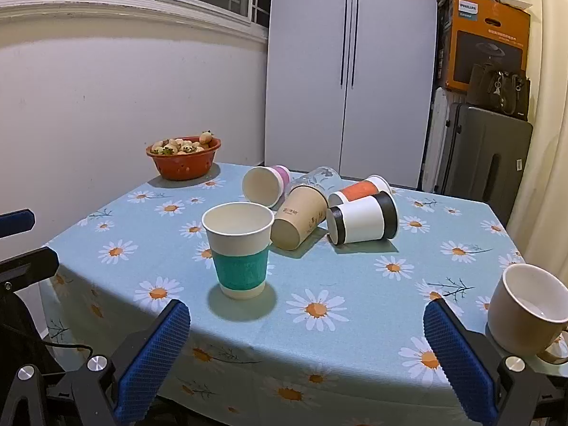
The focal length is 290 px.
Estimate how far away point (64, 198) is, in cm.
60.8
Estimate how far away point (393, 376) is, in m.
0.231
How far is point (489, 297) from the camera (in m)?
0.323
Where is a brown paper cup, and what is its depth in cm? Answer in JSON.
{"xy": [303, 208], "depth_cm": 40.6}
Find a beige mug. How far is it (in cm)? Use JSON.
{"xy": [528, 292], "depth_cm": 27.2}
